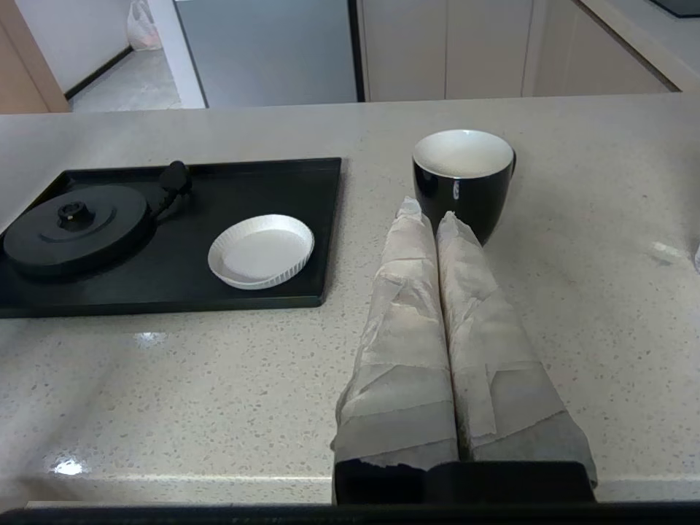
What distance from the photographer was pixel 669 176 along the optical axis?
1.608ft

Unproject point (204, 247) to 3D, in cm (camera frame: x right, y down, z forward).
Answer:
(-14.0, -1.4, 47.4)

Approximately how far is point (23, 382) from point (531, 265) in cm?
42.0

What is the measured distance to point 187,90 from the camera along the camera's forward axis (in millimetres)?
1743

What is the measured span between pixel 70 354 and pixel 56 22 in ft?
11.795

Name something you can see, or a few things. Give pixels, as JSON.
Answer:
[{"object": "cup", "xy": [464, 179]}]

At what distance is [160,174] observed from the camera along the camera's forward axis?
0.585m

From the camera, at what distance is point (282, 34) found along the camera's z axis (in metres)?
1.575

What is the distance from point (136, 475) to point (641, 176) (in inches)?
21.58

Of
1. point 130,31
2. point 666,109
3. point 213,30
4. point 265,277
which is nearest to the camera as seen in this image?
point 265,277

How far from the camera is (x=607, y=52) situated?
41.45 inches

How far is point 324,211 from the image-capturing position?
1.645ft

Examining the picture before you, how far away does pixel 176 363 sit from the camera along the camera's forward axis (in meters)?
0.370

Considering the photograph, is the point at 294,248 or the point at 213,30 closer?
the point at 294,248

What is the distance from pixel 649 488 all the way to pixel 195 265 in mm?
402

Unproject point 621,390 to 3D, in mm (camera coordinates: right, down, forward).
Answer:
(197, 93, 322)

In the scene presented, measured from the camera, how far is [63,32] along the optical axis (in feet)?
10.629
